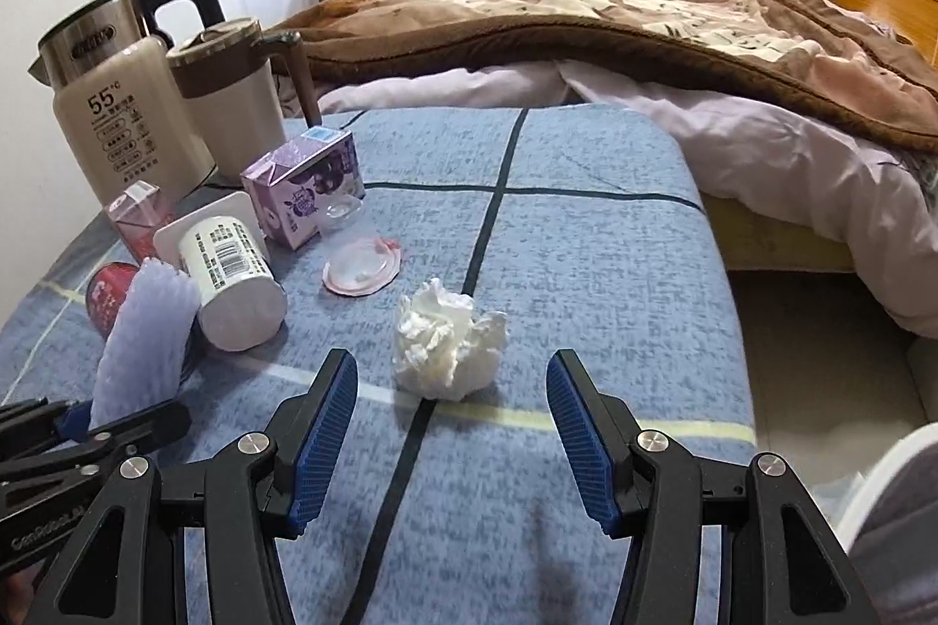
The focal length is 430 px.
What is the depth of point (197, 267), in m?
0.183
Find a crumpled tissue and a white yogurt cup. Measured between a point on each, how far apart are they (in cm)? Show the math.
Crumpled tissue: pixel (445, 345), depth ≈ 15.3 cm
White yogurt cup: pixel (233, 277), depth ≈ 17.8 cm
Difference in the image plane ≈ 10.0 cm
Depth difference = 17.8 − 15.3 = 2.5 cm
Straight-line distance = √(difference in the image plane² + depth difference²) = √(10.0² + 2.5²) = 10.3 cm
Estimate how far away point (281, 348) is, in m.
0.202
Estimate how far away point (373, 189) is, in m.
0.299
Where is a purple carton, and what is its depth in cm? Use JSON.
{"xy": [306, 189], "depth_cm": 24.9}
